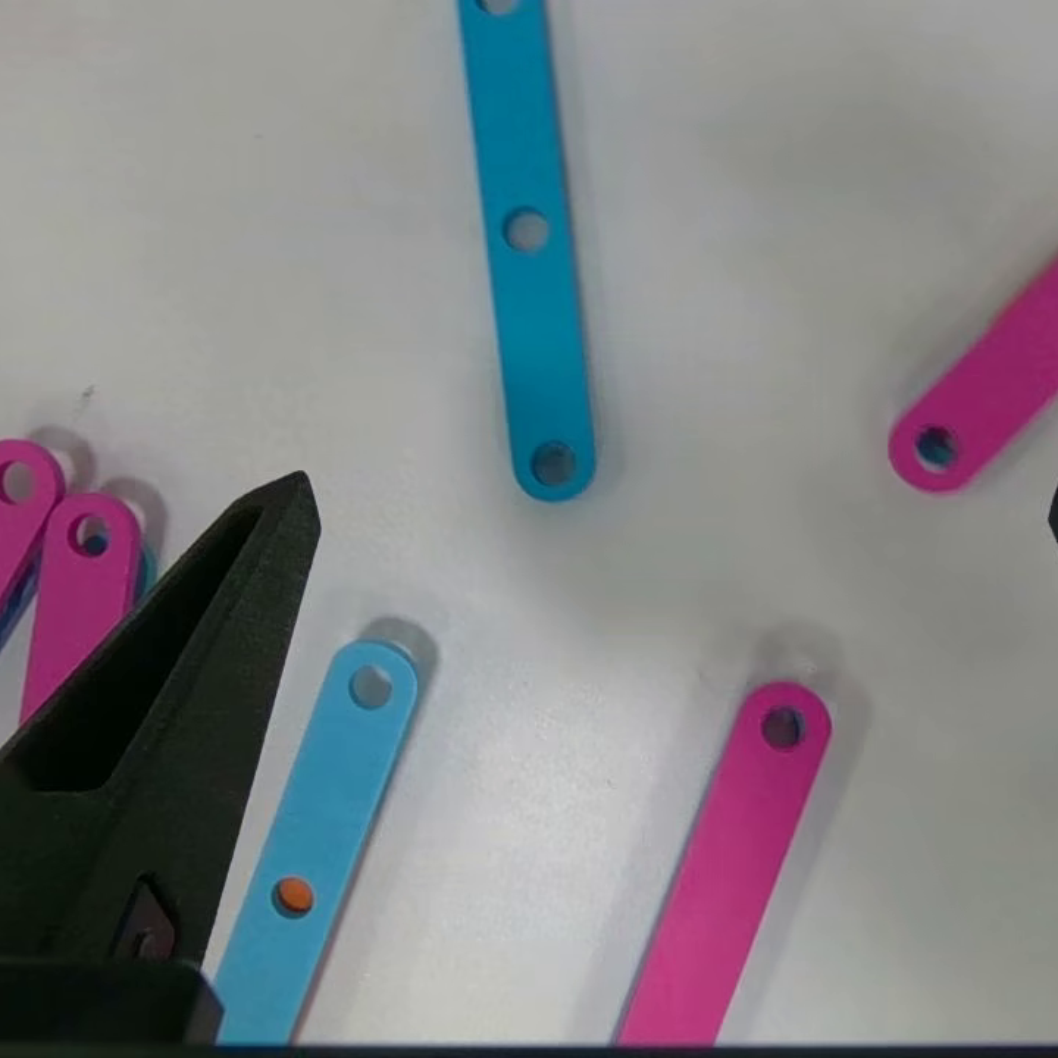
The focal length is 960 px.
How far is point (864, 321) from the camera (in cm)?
21.1
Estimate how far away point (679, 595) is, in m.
0.214
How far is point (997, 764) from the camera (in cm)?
21.3
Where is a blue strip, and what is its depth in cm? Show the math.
Location: (537, 318)
Edges: (488, 253), (572, 243)
Span in pixels = √((572 - 488)² + (253 - 243)²) = 85 px
Actual span ≈ 1.8 cm
Distance from the camera = focal length · actual span / span in pixels = 960 · 1.8 / 85 = 20.3 cm
